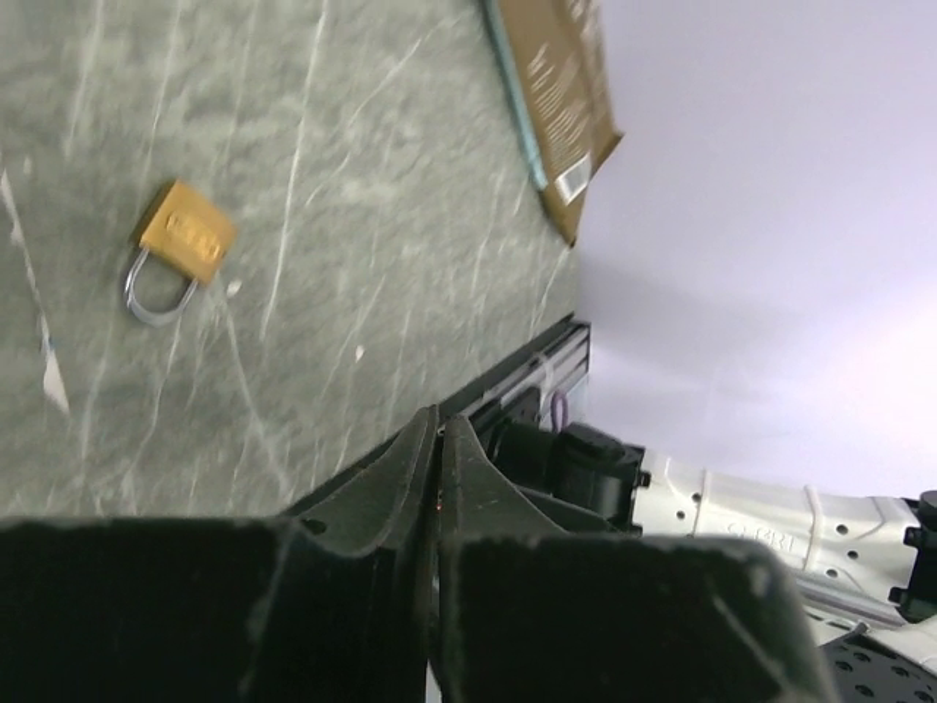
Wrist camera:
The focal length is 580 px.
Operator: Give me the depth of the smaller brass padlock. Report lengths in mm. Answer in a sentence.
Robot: Its depth is about 239 millimetres.
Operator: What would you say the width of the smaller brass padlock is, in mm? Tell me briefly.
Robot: Roughly 33 millimetres.
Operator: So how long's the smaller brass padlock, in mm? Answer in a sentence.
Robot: I make the smaller brass padlock about 57 millimetres.
